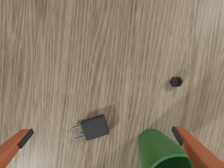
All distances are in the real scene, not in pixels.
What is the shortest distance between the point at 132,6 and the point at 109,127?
19.7 cm

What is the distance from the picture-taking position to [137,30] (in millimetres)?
190

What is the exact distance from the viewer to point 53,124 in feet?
0.642

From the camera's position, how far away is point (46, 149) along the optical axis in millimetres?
196

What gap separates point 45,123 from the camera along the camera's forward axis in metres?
0.196

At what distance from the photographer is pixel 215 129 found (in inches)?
7.35

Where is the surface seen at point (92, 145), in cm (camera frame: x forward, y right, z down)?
(19.4, -3.3, 10.8)

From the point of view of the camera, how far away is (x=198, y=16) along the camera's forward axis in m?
0.187

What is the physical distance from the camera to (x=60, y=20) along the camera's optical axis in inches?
7.62

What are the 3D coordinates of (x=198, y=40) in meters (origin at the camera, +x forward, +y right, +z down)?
(0.187, 0.138, -0.067)

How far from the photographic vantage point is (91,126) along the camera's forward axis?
17.9cm

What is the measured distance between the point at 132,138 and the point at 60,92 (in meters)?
0.146

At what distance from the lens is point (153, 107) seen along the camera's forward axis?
19.0 cm

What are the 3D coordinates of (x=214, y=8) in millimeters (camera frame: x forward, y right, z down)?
(186, 158, -115)
